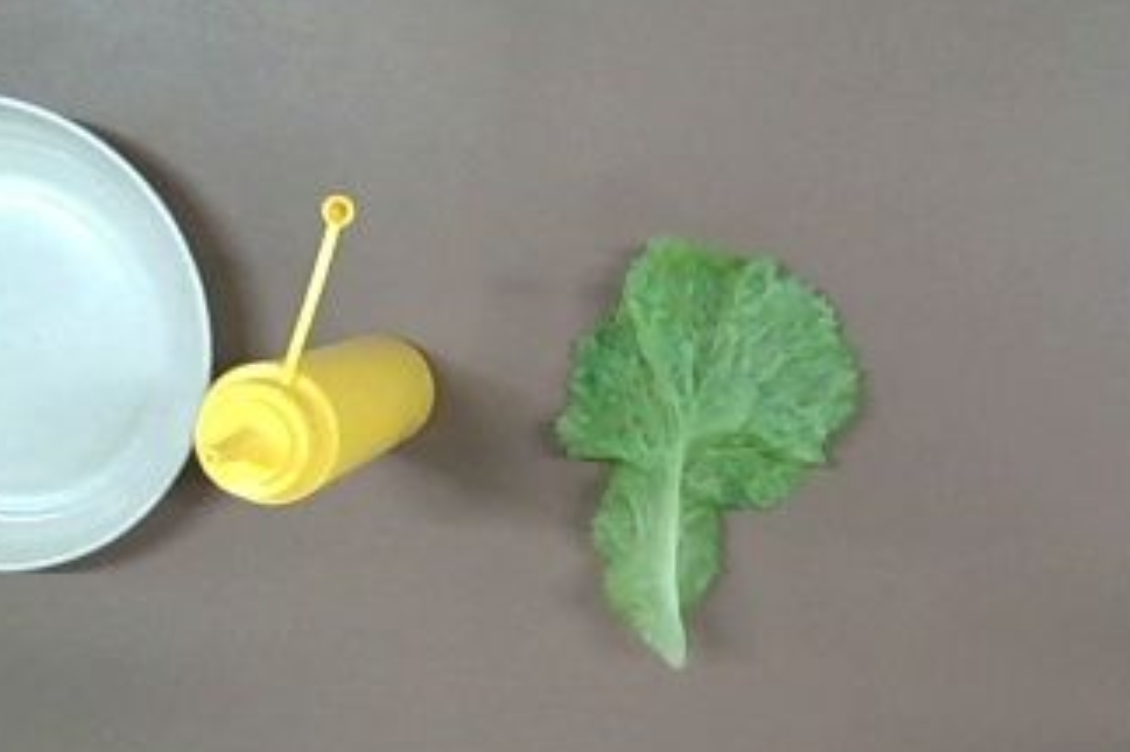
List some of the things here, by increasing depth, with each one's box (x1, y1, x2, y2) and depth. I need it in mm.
yellow squeeze bottle: [196, 196, 434, 504]; 432 mm
green lettuce leaf: [556, 238, 861, 668]; 559 mm

